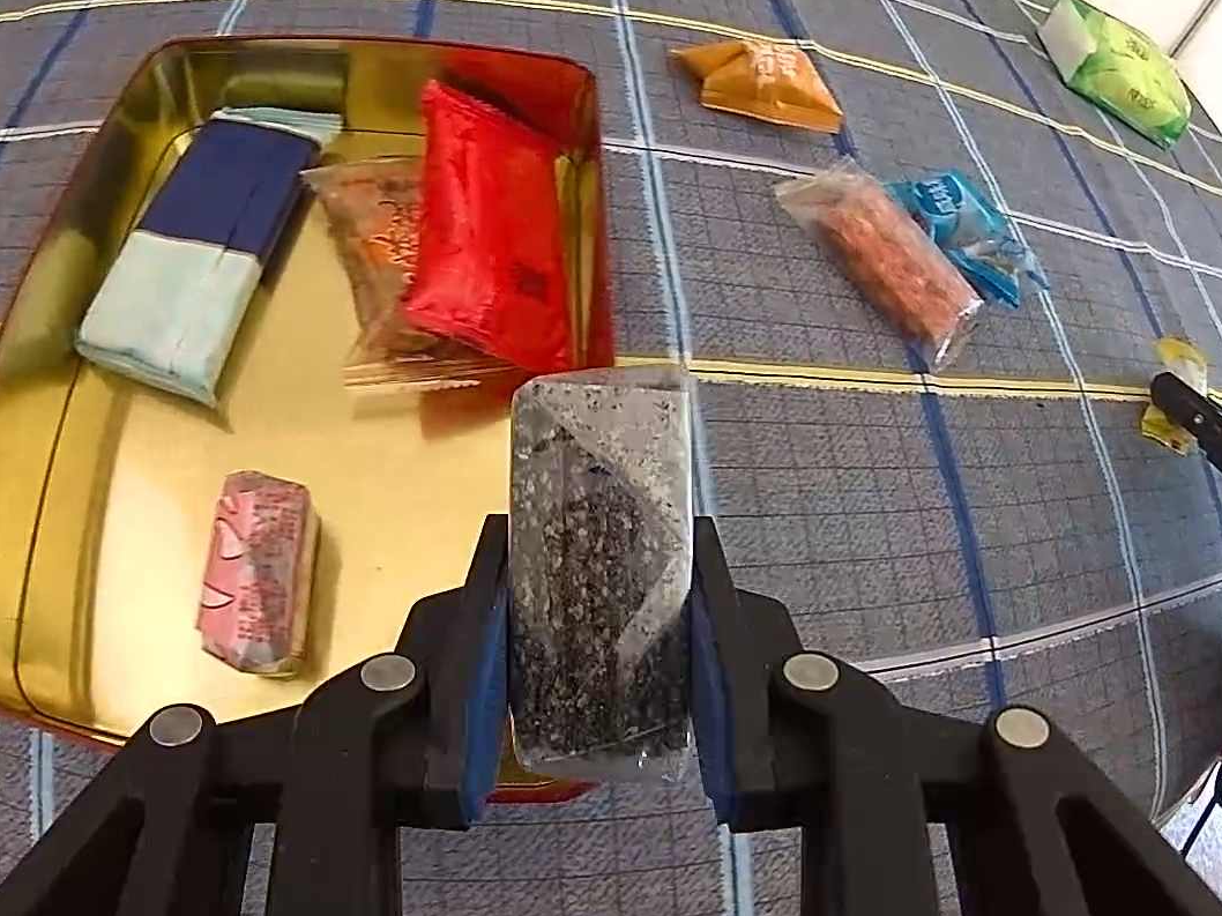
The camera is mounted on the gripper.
<question>Not the length, the width: how wide is the speckled grey packet?
A. 2.6 cm
B. 4.5 cm</question>
<answer>A</answer>
<question>Between the speckled grey packet at (596, 566) and the gold tin at (30, 451), how far is it?
A. 1.9 cm
B. 18.9 cm
C. 8.8 cm
D. 4.1 cm</question>
<answer>B</answer>
<question>Which one is more distant from the lens: the speckled grey packet or the gold tin?
A. the speckled grey packet
B. the gold tin</question>
<answer>B</answer>
